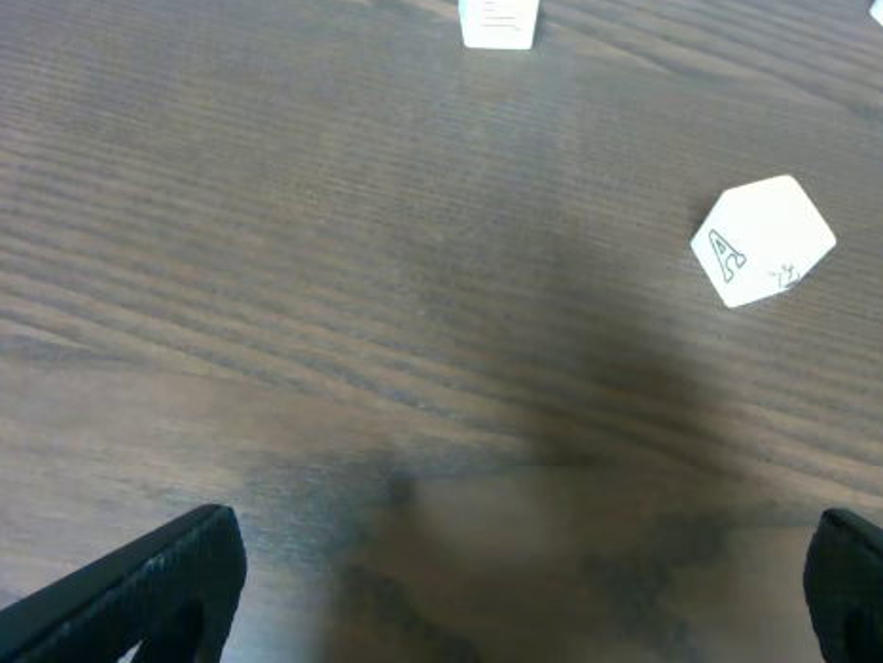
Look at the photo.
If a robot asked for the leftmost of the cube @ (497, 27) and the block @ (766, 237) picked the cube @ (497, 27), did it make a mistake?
no

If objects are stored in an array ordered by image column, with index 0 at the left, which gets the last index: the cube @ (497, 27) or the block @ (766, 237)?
the block

